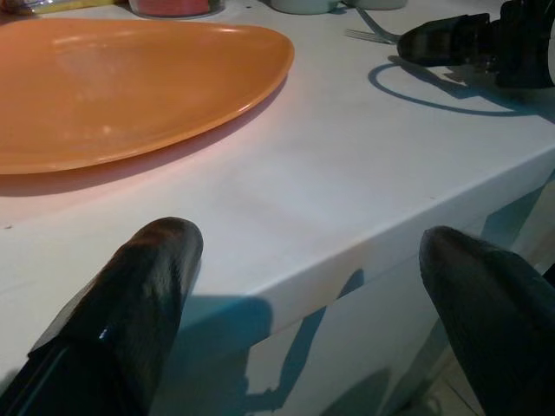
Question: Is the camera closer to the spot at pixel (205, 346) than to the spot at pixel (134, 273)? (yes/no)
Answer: No

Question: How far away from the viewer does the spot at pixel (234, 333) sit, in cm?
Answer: About 12 cm.

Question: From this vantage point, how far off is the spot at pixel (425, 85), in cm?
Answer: It's about 24 cm away.

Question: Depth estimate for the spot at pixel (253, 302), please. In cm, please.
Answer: 12 cm.

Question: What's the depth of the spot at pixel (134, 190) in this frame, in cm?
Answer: Looks like 16 cm.

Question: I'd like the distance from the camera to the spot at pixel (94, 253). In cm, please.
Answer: It's about 13 cm away.

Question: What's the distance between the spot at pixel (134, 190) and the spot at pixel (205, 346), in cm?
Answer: 8 cm or so.

